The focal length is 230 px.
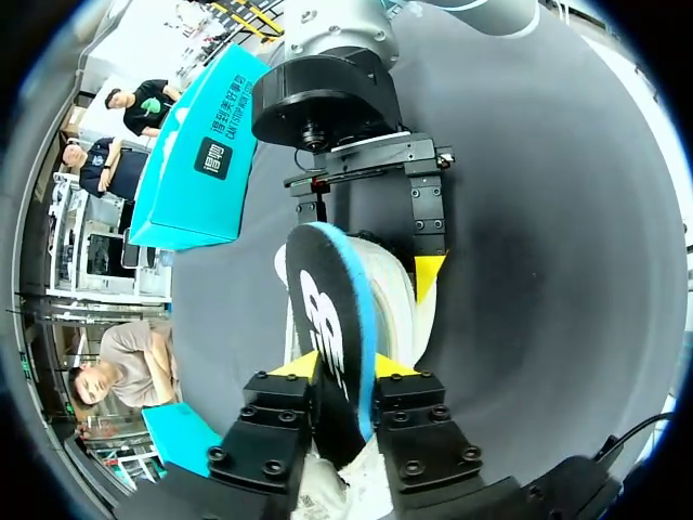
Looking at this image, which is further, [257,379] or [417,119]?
[417,119]

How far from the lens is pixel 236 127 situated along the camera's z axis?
0.28 m

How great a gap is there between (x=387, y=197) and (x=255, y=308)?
211 mm

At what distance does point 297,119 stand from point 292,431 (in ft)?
0.44

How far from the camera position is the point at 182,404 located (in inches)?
15.79

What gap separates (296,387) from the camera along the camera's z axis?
80mm

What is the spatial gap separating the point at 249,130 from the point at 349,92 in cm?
31.2

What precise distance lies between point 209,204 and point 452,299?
308mm

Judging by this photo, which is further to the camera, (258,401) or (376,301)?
(376,301)

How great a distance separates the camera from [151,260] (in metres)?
1.33

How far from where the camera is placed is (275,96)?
8.0 cm

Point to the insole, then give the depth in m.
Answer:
(331, 325), 0.099 m

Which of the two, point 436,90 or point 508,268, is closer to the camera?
point 508,268

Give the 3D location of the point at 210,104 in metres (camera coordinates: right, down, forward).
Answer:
(-0.202, -0.242, 0.236)

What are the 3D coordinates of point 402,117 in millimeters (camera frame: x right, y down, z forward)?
(62, -160, 205)

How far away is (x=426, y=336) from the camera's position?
0.16 m

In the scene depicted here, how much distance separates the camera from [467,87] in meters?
0.17

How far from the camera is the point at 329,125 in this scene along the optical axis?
107 millimetres
